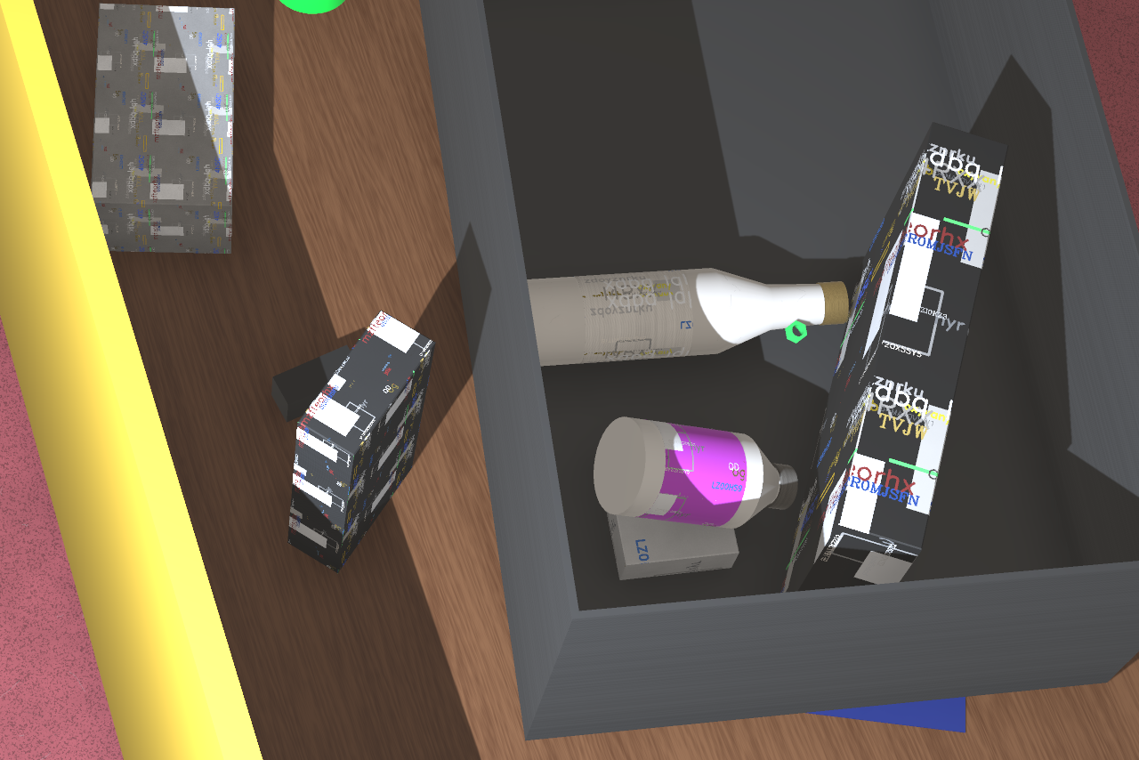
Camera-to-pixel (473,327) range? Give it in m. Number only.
1.6
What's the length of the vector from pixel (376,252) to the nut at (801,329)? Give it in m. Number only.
0.3
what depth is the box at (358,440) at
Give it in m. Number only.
1.4
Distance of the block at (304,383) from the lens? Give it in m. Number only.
1.6
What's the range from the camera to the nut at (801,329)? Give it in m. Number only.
1.6
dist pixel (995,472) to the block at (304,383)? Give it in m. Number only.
0.5
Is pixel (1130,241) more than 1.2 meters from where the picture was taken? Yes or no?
yes
